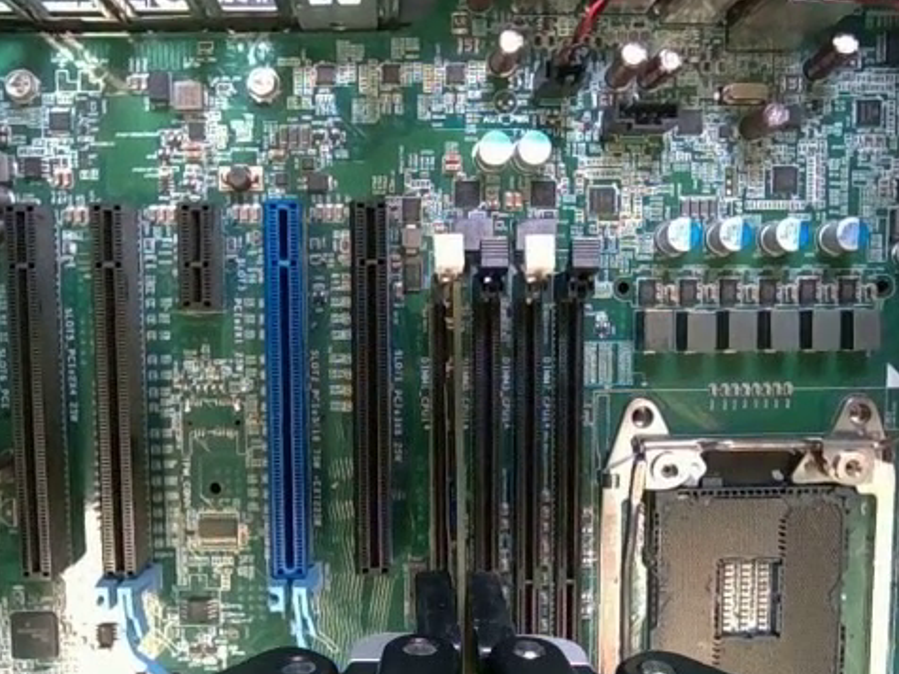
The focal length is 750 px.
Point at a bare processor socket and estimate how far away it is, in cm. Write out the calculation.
Location: (750, 586)
Opposite edges: (600, 561), (895, 559)
Size in pixels = √((895 - 600)² + (561 - 559)²) = 295 px
Physical size ≈ 7.8 cm
Distance from the camera = focal length · physical size / size in pixels = 750 · 7.8 / 295 = 19.8 cm
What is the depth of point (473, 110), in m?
0.18
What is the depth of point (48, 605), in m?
0.19
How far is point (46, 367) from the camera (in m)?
0.18
